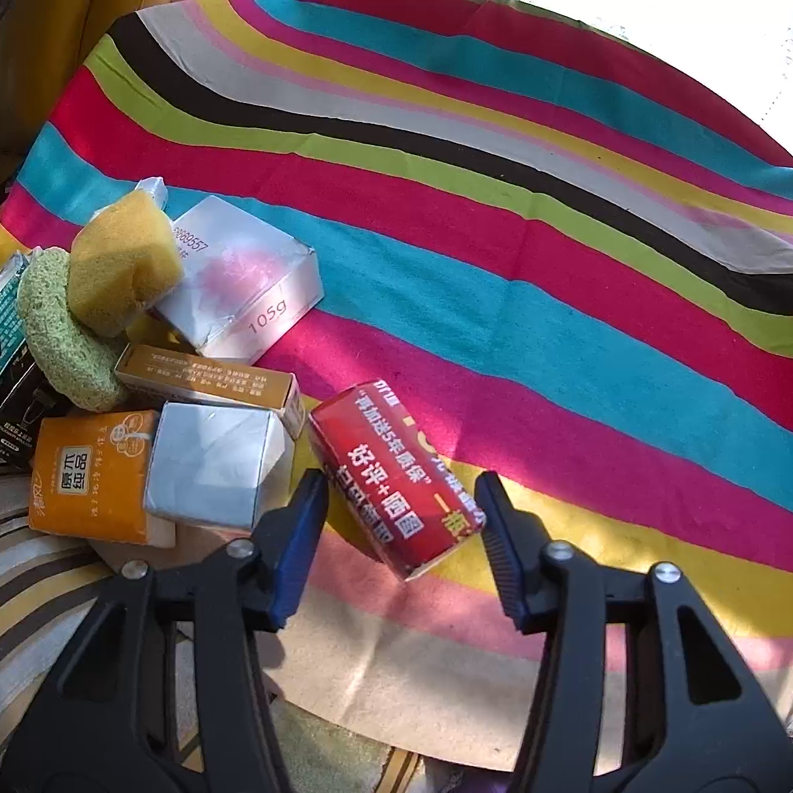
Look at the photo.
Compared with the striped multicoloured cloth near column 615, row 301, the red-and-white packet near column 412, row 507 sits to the left in the photo.
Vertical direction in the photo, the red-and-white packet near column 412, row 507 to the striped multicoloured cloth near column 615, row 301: up.
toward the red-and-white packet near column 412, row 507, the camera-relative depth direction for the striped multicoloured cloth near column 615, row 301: closer
